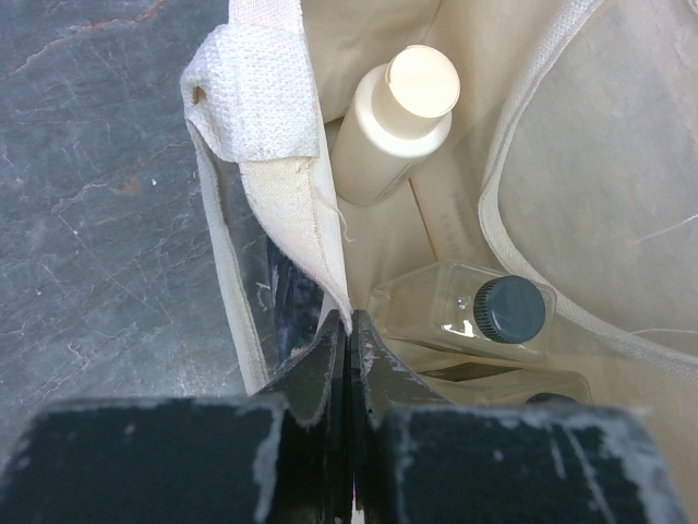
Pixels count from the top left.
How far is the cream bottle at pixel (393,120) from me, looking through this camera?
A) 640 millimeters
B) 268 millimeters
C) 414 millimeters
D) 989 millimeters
B
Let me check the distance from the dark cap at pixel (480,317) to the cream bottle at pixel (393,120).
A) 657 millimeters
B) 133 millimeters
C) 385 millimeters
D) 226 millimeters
B
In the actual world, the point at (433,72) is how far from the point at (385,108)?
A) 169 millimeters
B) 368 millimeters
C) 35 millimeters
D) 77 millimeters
C
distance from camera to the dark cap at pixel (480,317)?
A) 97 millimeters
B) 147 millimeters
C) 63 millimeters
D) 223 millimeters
D
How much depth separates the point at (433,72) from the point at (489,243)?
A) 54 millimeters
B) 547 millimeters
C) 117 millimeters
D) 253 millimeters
A
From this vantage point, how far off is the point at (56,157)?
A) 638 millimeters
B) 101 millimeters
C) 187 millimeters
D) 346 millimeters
D
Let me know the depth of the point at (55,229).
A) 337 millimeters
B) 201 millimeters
A
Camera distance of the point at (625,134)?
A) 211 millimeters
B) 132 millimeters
A
